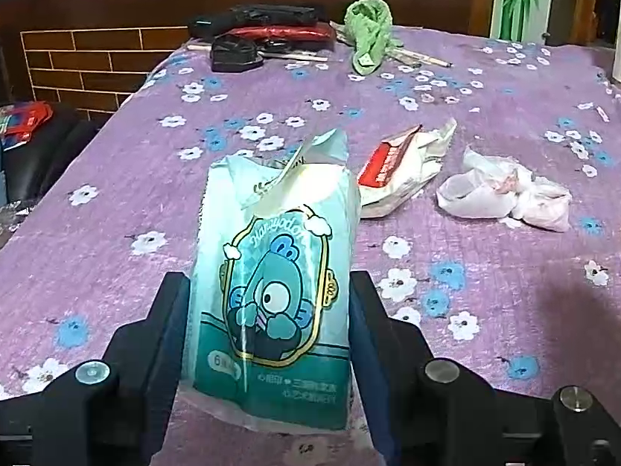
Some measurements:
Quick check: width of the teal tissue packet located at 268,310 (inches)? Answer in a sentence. A gripper closing on the teal tissue packet located at 268,310 needs an opening of about 1.6 in.
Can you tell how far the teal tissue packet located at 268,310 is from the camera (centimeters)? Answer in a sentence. The teal tissue packet located at 268,310 is at a depth of 10.4 cm.
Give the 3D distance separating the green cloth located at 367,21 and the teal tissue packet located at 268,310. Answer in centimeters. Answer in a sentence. Between the green cloth located at 367,21 and the teal tissue packet located at 268,310, the distance is 58.0 cm.
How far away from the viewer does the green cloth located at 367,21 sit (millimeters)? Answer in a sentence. Relative to the camera, the green cloth located at 367,21 sits at a depth of 614 mm.
